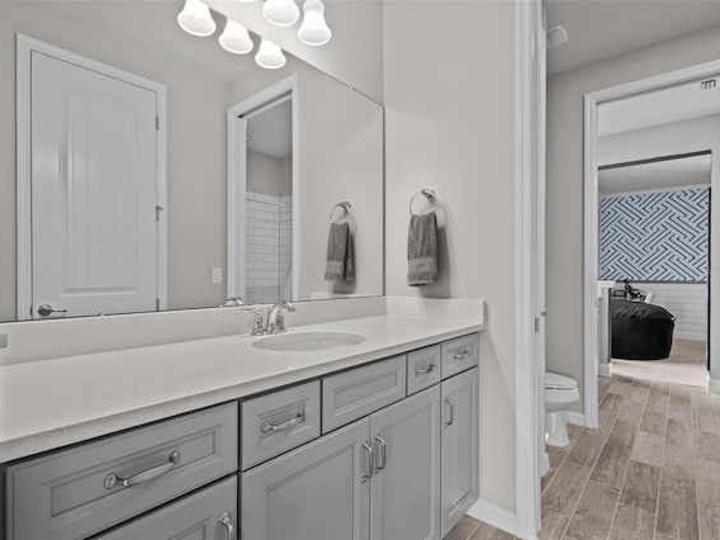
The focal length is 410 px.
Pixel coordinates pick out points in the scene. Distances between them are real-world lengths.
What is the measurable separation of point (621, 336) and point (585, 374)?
2584 millimetres

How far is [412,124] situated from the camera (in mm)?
2110

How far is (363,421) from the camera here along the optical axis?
1185 millimetres

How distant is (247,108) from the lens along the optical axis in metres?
1.59

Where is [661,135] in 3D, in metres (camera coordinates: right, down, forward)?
(3.05, -1.37, 4.29)

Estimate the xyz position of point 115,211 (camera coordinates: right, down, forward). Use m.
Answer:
(-0.73, -0.18, 1.20)

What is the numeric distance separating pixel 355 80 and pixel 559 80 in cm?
178

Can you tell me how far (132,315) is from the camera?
48.1 inches

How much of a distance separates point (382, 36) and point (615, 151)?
11.5 feet

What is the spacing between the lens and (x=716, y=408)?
10.4 feet

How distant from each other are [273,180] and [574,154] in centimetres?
222

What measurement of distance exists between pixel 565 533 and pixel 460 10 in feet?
7.59

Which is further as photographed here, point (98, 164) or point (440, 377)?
point (440, 377)

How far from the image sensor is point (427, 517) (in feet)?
4.82

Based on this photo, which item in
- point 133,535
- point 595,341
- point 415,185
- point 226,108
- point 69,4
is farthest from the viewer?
point 595,341

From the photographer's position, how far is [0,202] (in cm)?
99

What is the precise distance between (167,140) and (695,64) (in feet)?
10.1

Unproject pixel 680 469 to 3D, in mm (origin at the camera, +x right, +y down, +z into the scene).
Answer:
(1695, 1060, 2242)

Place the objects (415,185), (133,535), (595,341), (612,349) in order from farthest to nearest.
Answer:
(612,349), (595,341), (415,185), (133,535)

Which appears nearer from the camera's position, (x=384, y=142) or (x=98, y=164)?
(x=98, y=164)

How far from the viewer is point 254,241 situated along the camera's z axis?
1635 mm

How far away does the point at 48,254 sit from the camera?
1.06 meters
